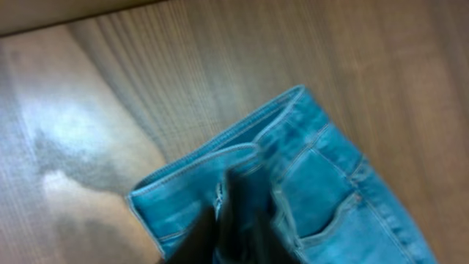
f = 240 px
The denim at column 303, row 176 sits 12.1cm from the gripper's fingertips.
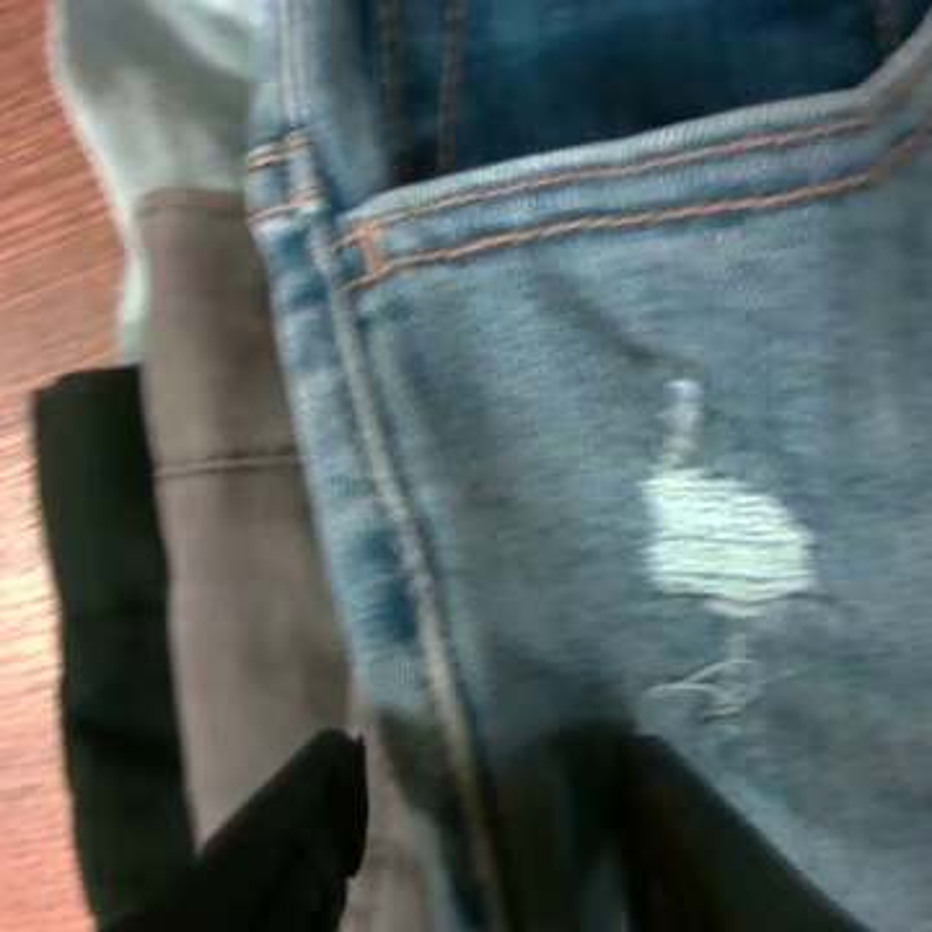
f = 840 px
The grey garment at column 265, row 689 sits 3.5cm from the gripper's fingertips.
